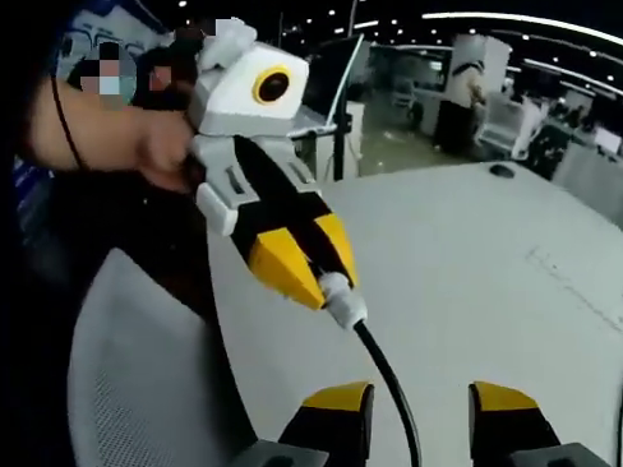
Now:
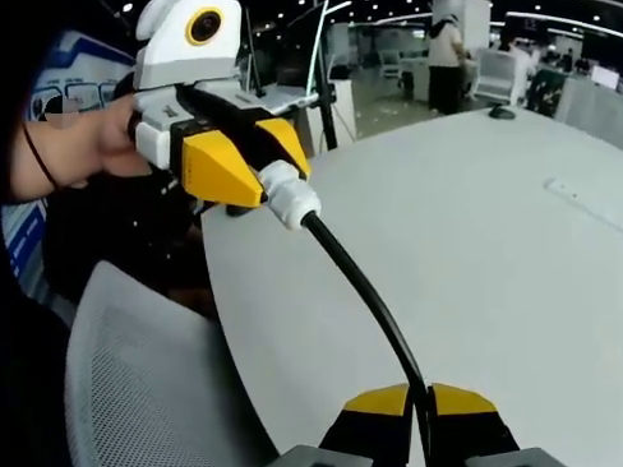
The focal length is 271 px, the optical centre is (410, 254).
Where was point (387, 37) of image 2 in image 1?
[405, 64]
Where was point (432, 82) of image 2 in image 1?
[440, 117]
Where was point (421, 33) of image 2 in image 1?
[439, 66]
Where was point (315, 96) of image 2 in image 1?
[334, 126]
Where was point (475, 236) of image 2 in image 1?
[457, 294]
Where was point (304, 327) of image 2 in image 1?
[300, 350]
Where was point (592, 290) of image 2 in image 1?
[551, 355]
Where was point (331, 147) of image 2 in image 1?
[338, 177]
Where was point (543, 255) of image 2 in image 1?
[513, 320]
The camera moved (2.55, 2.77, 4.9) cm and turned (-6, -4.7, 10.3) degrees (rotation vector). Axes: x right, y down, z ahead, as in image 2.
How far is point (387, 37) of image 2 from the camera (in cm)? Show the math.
In image 1: (405, 64)
Lens distortion: too large to triangulate
Estimated depth ≈ 375.5 cm
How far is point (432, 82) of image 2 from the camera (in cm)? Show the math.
In image 1: (440, 117)
Lens distortion: too large to triangulate
Estimated depth ≈ 302.0 cm
